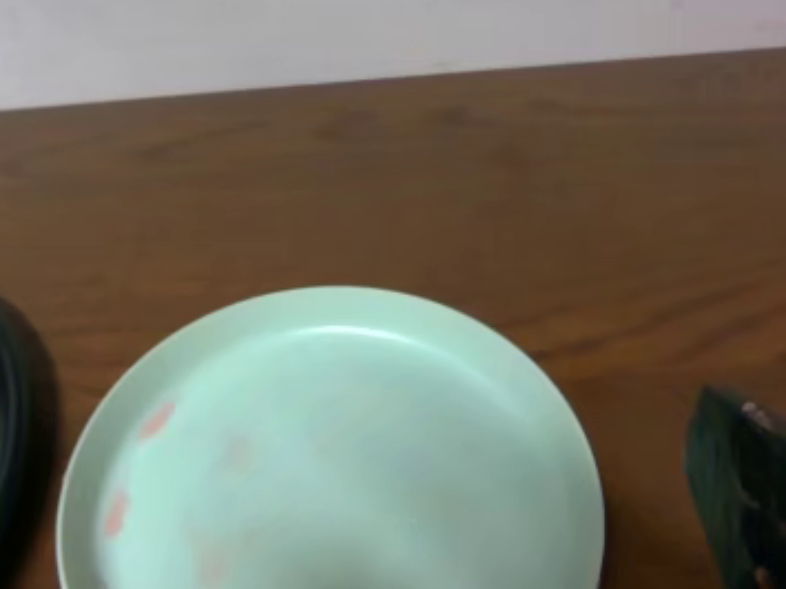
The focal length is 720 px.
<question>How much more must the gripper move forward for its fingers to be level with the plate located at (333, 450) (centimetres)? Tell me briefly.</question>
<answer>14.6 centimeters along the approach axis.</answer>
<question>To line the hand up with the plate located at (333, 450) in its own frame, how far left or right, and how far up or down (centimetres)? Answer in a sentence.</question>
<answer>It's 0.8 centimeters to the right and 13.9 centimeters down in the gripper's frame.</answer>
